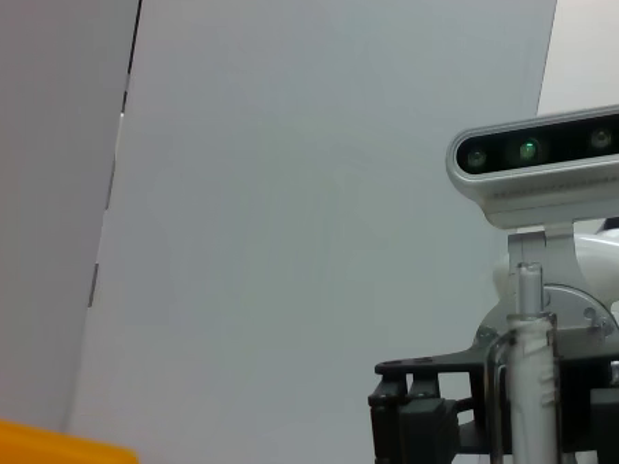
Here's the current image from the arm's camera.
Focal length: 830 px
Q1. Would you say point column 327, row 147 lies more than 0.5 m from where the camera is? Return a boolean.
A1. True

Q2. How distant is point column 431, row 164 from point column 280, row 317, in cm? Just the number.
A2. 20.3

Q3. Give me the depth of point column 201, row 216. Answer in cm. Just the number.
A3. 81.6

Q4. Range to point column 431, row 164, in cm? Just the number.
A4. 77.2

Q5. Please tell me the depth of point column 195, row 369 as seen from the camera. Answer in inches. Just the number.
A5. 32.0

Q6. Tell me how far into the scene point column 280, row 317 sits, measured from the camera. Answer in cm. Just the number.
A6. 79.6

